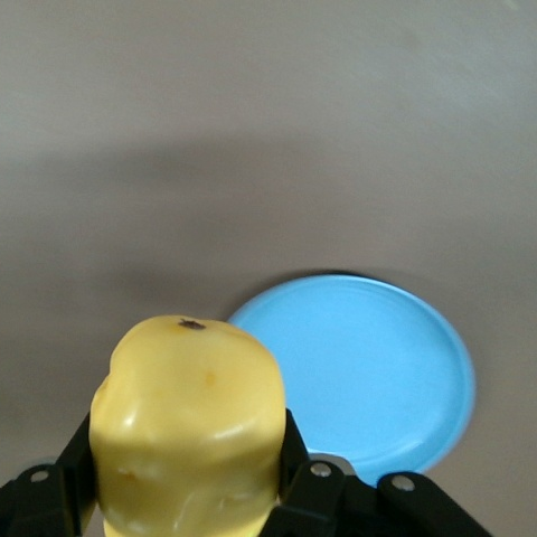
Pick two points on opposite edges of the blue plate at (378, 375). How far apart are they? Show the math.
Real span ≈ 18.6 cm
Edges: (312, 276), (429, 467)
Span in the image = √((429 - 312)² + (467 - 276)²) = 224 px
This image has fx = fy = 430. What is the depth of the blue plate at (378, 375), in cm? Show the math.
Depth = focal length · real span / span in the image = 430 · 18.6 / 224 = 35.7 cm
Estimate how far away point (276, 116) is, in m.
0.307
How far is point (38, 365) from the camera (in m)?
0.421
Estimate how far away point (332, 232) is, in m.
0.326
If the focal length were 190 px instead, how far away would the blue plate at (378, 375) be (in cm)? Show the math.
Depth = focal length · real span / span in the image = 190 · 18.6 / 224 = 15.8 cm
